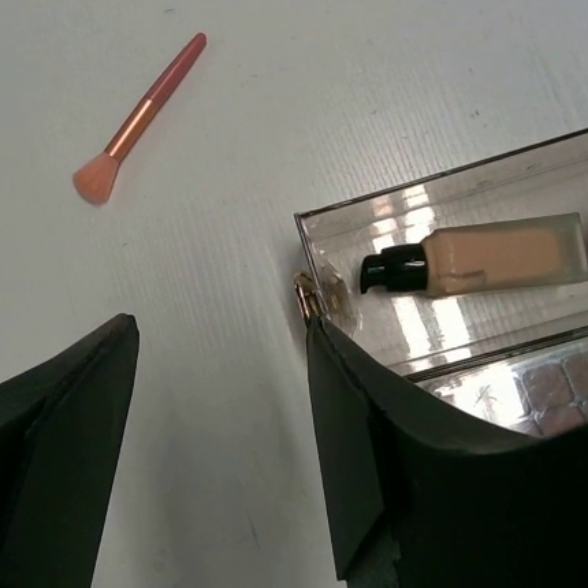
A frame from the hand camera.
To find the tan bottle seen at (518,253) in a copy of this photo rotated 180 degrees, should you look on the left or right?
Answer:
Left
If a tool sweeps the tan bottle seen at (518,253) rightward in the camera image, does the tan bottle seen at (518,253) get closer to the dark cap seen at (399,270)?
Answer:
No
